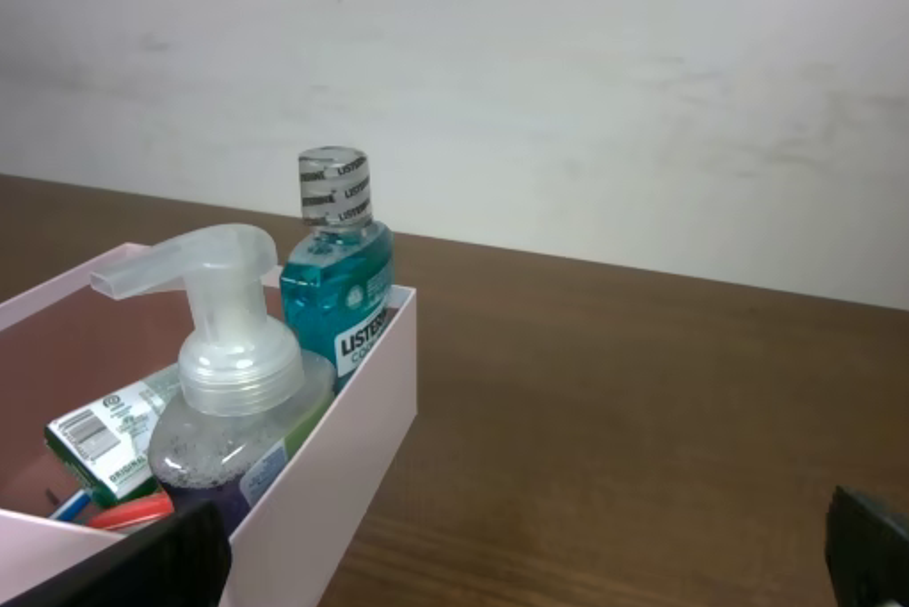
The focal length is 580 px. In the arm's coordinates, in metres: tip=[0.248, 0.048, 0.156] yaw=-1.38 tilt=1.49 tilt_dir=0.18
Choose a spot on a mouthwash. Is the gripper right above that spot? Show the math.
Mouthwash: at (335, 283)
Going straight down, the gripper lands: below the image
Error right in the image ~ -0.074 m
Error up in the image ~ 0.173 m
Image right, in the arm's axes = (cos(yaw), sin(yaw)) = (cos(-1.38), sin(-1.38)) = (0.190, -0.982)
Image up, in the arm's axes = (-sin(yaw), cos(yaw)) = (0.982, 0.190)
Move = error right * image right + error up * image up = -0.074 * (0.190, -0.982) + 0.173 * (0.982, 0.190) = (0.156, 0.106) m
Target = tip + move = (0.248, 0.048) + (0.156, 0.106) = (0.404, 0.154) m
Distance to move = sqrt(0.156**2 + 0.106**2) = 0.189 m
Lined up (within 0.02 m)? 0.189 >= 0.02, so no
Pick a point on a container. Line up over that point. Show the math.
Container: at (358, 419)
Going straight down, the gripper lands: below the image
Error right in the image ~ -0.059 m
Error up in the image ~ 0.144 m
Image right, in the arm's axes = (cos(yaw), sin(yaw)) = (cos(-1.38), sin(-1.38)) = (0.190, -0.982)
Image up, in the arm's axes = (-sin(yaw), cos(yaw)) = (0.982, 0.190)
Move = error right * image right + error up * image up = -0.059 * (0.190, -0.982) + 0.144 * (0.982, 0.190) = (0.130, 0.085) m
Target = tip + move = (0.248, 0.048) + (0.130, 0.085) = (0.378, 0.133) m
Distance to move = sqrt(0.130**2 + 0.085**2) = 0.155 m
Already lined up (within 0.02 m)? 0.155 >= 0.02, so no
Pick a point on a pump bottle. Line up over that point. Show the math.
Pump bottle: at (225, 385)
Going straight down, the gripper lands: below the image
Error right in the image ~ -0.093 m
Error up in the image ~ 0.097 m
Image right, in the arm's axes = (cos(yaw), sin(yaw)) = (cos(-1.38), sin(-1.38)) = (0.190, -0.982)
Image up, in the arm's axes = (-sin(yaw), cos(yaw)) = (0.982, 0.190)
Move = error right * image right + error up * image up = -0.093 * (0.190, -0.982) + 0.097 * (0.982, 0.190) = (0.078, 0.110) m
Target = tip + move = (0.248, 0.048) + (0.078, 0.110) = (0.326, 0.158) m
Distance to move = sqrt(0.078**2 + 0.110**2) = 0.135 m
Already lined up (within 0.02 m)? 0.135 >= 0.02, so no
